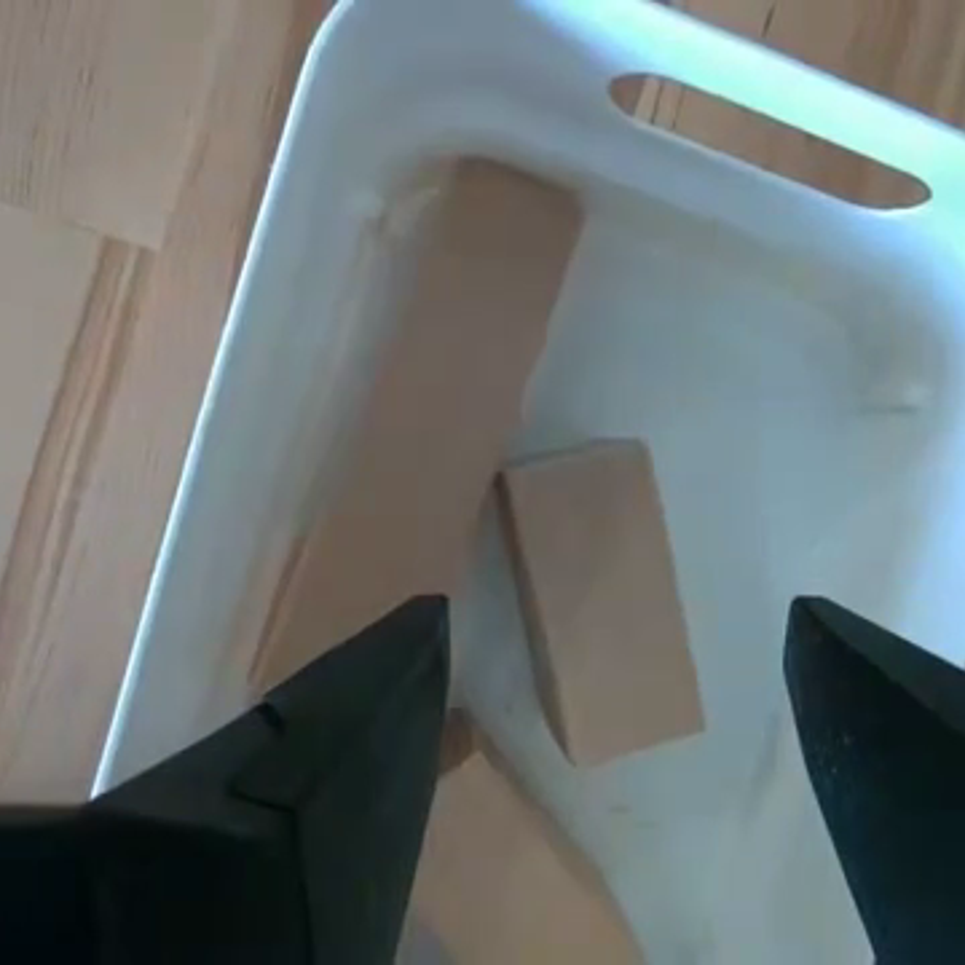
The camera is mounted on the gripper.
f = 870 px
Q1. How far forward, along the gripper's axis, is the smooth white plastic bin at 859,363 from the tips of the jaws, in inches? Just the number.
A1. 4.5

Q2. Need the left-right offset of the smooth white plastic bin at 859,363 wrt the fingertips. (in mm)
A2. right: 65

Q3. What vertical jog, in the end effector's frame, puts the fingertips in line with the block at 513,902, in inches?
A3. down: 3.3

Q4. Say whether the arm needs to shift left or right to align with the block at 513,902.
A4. left

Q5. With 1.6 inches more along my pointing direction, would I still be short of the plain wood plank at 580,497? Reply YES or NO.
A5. YES

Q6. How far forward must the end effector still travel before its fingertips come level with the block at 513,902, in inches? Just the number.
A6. 1.6

